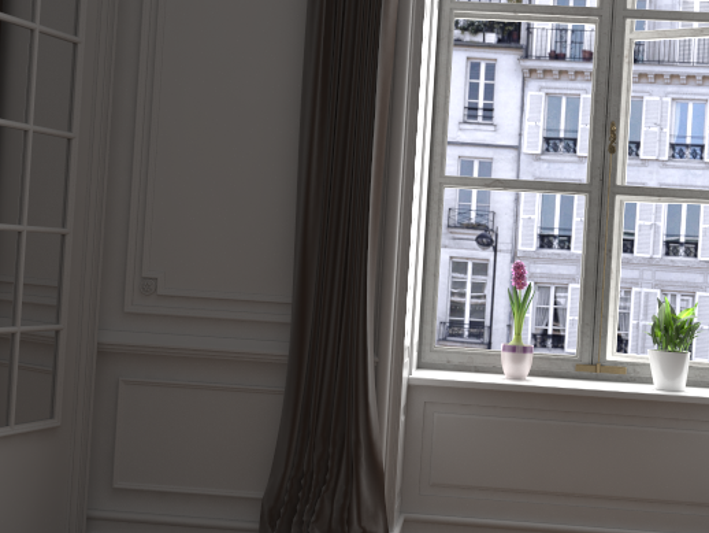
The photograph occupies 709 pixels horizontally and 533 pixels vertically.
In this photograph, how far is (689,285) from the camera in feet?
25.3

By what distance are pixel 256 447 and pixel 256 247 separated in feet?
2.40

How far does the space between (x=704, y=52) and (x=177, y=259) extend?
4.54m

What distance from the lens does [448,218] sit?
789 centimetres

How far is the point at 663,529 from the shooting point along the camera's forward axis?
15.3 feet

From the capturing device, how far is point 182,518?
14.7 feet

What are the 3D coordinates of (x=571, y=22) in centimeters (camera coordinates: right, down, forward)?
(93, -104, 513)

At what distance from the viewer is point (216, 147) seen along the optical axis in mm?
4485

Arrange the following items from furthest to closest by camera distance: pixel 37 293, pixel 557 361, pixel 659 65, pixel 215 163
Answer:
pixel 659 65 > pixel 557 361 > pixel 215 163 > pixel 37 293

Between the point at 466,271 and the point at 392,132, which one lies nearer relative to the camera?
the point at 392,132

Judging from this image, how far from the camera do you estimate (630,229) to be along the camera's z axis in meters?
7.79

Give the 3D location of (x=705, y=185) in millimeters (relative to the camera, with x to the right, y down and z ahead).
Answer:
(2264, -521, 7704)

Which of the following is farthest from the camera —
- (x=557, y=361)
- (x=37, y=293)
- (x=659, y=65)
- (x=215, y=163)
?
(x=659, y=65)

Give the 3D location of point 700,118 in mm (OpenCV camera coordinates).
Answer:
(2233, -955, 7713)

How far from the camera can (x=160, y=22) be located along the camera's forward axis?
4.50 meters

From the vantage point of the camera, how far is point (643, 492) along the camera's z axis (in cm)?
465

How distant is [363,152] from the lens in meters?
4.32

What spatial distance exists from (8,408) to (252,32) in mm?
1591

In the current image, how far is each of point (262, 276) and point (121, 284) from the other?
1.74ft

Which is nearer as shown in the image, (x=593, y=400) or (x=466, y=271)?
(x=593, y=400)

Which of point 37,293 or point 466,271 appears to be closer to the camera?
point 37,293

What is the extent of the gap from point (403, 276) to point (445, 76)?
1075 mm

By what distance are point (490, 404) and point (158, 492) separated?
131 centimetres
